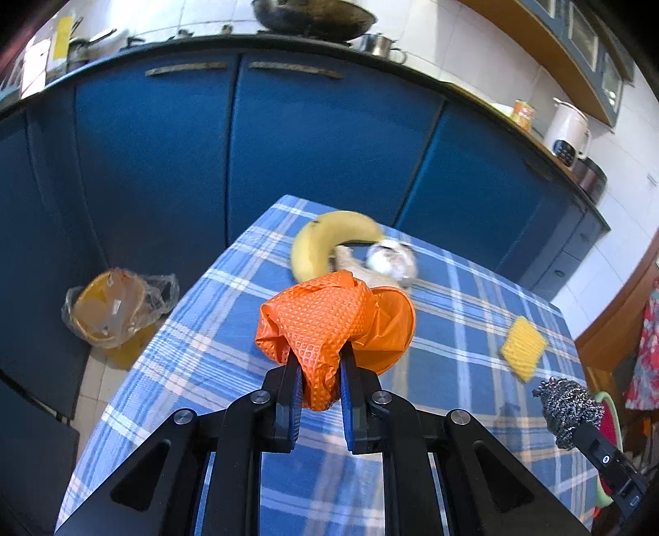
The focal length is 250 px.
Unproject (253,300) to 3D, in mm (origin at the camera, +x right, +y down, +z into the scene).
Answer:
(-59, 16, 208)

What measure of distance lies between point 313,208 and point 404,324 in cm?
25.4

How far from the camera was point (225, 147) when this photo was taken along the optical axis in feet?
1.298

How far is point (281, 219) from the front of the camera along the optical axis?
309 mm

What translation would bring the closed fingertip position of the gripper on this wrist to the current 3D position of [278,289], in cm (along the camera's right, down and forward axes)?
(-4.0, -2.8, 9.3)

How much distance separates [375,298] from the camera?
131 mm

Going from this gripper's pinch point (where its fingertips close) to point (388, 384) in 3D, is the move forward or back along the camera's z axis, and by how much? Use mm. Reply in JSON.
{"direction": "forward", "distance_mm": 49}

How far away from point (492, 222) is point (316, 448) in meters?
0.715

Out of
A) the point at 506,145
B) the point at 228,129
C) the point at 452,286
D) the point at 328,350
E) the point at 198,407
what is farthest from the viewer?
the point at 506,145

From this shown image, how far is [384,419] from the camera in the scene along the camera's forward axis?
70 millimetres

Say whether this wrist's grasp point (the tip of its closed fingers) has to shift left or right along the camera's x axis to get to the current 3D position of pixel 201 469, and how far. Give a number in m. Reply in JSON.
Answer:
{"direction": "left", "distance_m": 0.037}

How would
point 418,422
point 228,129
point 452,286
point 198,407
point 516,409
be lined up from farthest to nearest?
point 228,129
point 452,286
point 516,409
point 198,407
point 418,422

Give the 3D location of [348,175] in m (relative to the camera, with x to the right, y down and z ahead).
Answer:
(0.048, -0.211, 0.472)

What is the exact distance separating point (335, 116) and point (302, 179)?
14.1 centimetres

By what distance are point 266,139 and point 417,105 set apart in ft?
0.954

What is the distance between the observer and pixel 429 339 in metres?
0.221

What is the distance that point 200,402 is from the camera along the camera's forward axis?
0.453 feet

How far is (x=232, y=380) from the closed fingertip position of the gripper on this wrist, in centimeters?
7.4

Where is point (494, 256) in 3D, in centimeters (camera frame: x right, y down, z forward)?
(56.1, -8.2, 69.5)

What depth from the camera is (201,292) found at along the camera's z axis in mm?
200

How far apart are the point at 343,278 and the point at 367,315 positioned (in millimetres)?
25

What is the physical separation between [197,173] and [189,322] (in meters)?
0.367

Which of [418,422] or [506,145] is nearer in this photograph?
[418,422]

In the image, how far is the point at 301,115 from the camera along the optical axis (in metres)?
0.376

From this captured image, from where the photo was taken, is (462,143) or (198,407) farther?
(462,143)

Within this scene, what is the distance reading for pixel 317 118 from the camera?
383 millimetres

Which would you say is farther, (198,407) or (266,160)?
(266,160)
